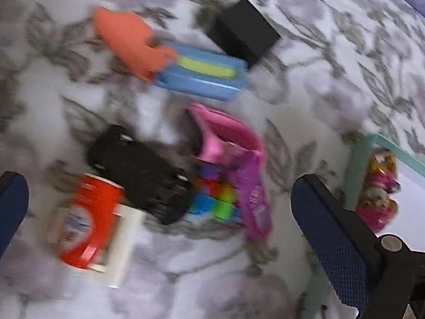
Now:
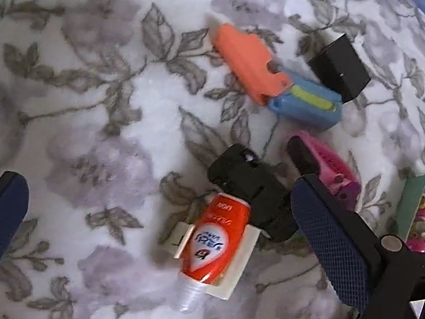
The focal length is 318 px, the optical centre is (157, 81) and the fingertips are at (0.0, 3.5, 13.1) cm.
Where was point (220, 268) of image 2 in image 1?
[93, 252]
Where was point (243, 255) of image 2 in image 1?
[124, 238]
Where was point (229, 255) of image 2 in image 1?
[101, 238]
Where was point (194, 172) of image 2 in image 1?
[80, 158]
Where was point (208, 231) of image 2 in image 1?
[71, 212]
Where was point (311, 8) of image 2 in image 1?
out of view
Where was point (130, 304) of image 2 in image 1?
[32, 294]
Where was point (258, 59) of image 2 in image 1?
[136, 36]
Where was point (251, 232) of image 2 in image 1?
[128, 212]
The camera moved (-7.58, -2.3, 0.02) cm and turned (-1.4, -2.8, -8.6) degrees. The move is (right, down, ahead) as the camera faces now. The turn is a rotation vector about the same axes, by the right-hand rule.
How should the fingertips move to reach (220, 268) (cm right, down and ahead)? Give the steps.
Same point in image 1: (93, 252)
Lens distortion: too large to triangulate
Depth by eye ≈ 15.3 cm
Right of the camera ≈ 3.5 cm
Down from the camera ≈ 10.5 cm
From the fingertips = (right, down, depth) - fingertips = (3.5, 10.5, 15.3) - (0.0, 3.5, 13.1) = (3.5, 7.0, 2.2) cm
Is that point where the fingertips would close? no
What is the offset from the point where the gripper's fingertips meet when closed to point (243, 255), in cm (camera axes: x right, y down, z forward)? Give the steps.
Same point in image 1: (124, 238)
Lens distortion: too large to triangulate
Depth by eye ≈ 16.9 cm
Right of the camera ≈ 5.3 cm
Down from the camera ≈ 10.7 cm
From the fingertips = (right, down, depth) - fingertips = (5.3, 10.7, 16.9) - (0.0, 3.5, 13.1) = (5.3, 7.2, 3.8) cm
Is that point where the fingertips would close? no
